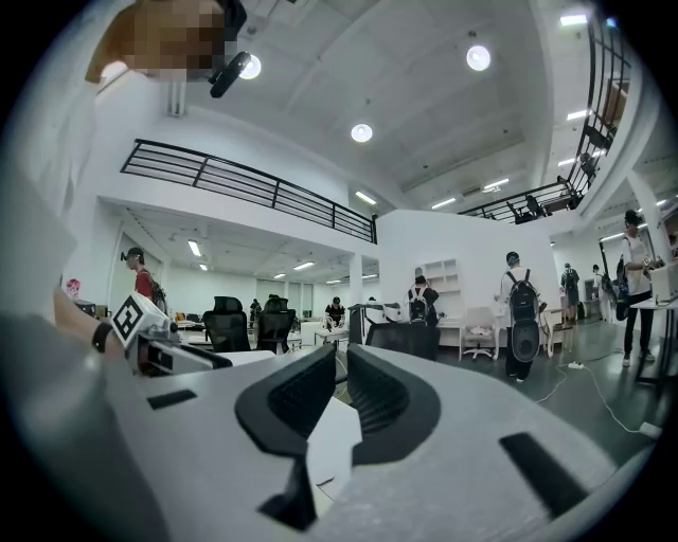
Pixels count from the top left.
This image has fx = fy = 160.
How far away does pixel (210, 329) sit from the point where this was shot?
110.7 centimeters
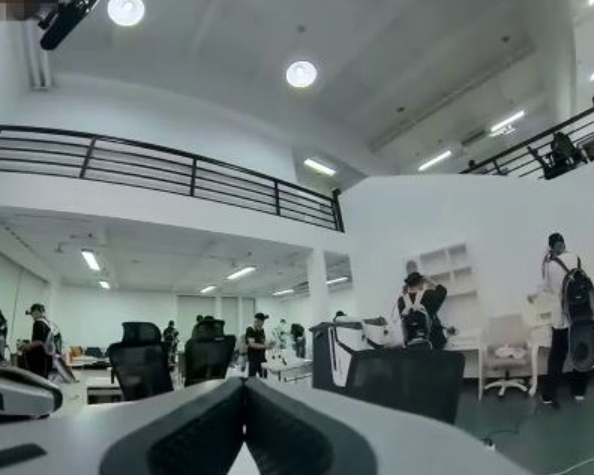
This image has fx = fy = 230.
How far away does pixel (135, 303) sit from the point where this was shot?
546.7 centimeters
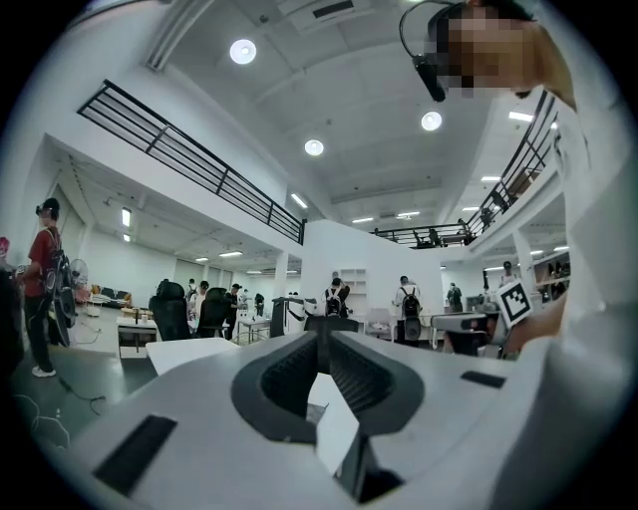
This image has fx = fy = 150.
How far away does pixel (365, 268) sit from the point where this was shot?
394.9 centimeters
